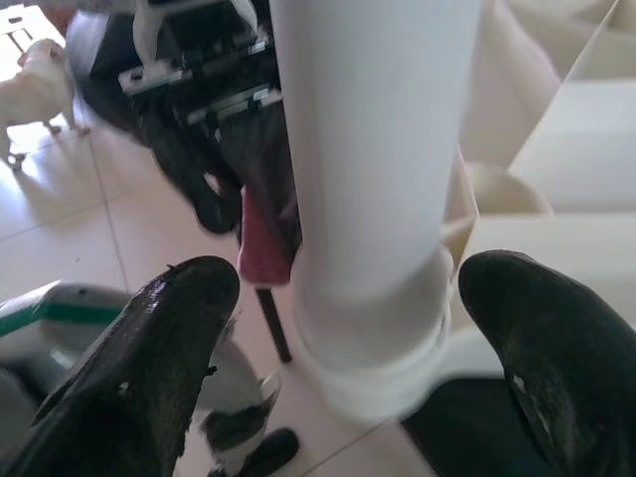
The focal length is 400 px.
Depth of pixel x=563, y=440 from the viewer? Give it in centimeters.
6.4
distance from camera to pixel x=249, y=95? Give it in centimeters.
17.1
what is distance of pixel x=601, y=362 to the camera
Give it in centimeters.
6.2
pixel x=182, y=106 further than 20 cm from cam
no
